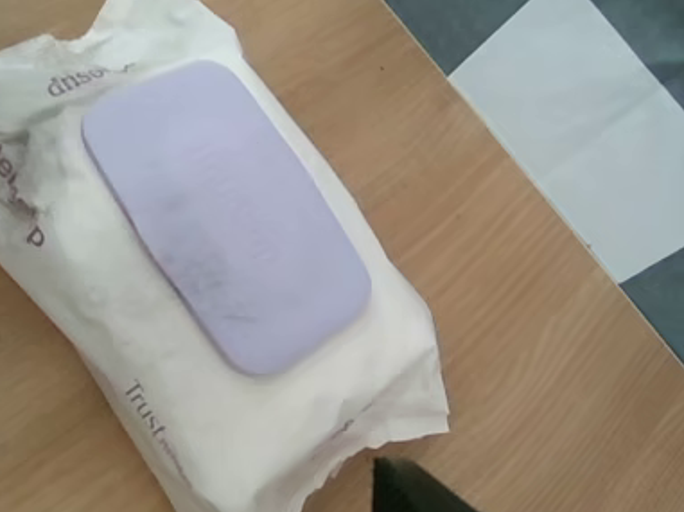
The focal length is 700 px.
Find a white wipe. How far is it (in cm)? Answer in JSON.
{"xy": [239, 448], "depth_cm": 22.4}
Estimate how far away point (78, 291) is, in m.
0.227
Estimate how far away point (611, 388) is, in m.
0.369
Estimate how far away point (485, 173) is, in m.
0.388
